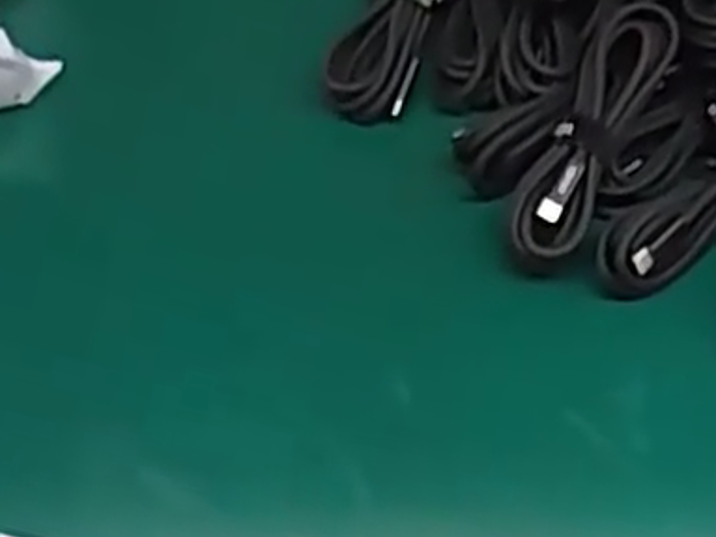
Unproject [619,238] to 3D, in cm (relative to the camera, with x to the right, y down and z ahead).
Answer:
(9.5, -1.1, 44.6)

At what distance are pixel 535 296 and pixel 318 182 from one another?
108mm

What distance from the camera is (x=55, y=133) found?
543mm

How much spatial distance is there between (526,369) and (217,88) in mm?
196

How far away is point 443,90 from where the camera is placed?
20.35 inches

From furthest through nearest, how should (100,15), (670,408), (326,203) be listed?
(100,15), (326,203), (670,408)

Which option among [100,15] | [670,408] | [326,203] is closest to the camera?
[670,408]

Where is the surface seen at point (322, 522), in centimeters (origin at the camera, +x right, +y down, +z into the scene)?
(-1.2, 8.6, 41.8)

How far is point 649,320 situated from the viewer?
454mm

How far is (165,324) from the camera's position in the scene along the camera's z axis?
494mm

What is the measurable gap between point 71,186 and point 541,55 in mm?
205

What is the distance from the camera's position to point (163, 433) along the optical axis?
455 millimetres

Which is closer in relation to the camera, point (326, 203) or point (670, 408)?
point (670, 408)

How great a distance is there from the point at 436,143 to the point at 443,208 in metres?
0.03

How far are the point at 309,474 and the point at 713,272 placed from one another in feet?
0.56

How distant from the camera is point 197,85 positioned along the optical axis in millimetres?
551

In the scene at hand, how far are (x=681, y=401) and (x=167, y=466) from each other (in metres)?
0.18

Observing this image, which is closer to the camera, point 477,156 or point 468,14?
point 477,156

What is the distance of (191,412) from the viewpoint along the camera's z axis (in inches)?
18.15

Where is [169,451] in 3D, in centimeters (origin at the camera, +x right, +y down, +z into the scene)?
(-6.8, 6.6, 44.9)

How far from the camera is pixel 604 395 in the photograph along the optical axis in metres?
0.44

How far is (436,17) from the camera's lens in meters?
0.52

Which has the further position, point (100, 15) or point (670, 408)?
point (100, 15)
